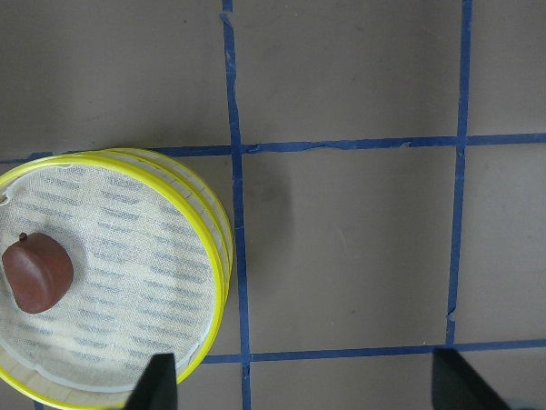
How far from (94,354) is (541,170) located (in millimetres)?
490

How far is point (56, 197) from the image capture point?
0.359 metres

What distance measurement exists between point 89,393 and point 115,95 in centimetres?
28.4

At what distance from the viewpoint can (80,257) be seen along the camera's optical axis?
1.217 feet

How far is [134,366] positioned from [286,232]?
0.654 ft

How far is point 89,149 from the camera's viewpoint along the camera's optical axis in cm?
43.6

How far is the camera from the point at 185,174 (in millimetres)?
401

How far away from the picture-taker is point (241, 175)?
0.445 meters

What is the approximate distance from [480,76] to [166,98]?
32.0 centimetres

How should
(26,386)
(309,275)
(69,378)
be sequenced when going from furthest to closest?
(309,275) → (69,378) → (26,386)

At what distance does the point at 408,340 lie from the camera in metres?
0.486

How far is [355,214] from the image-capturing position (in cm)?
45.6

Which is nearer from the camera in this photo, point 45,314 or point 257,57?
point 45,314

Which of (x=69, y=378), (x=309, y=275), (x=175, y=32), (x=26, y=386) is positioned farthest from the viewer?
(x=309, y=275)

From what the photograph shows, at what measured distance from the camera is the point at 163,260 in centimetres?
37.2

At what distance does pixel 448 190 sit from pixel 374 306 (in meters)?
0.151

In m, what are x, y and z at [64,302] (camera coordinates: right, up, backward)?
(-0.187, -0.088, -0.378)

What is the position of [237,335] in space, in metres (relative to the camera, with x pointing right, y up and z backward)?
(-0.040, -0.148, -0.479)

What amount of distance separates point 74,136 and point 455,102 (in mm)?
393

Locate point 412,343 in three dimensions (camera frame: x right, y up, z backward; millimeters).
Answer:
(161, -159, -487)

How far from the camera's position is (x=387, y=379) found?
1.623 feet

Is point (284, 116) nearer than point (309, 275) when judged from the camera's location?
Yes

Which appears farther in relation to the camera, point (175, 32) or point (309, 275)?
point (309, 275)
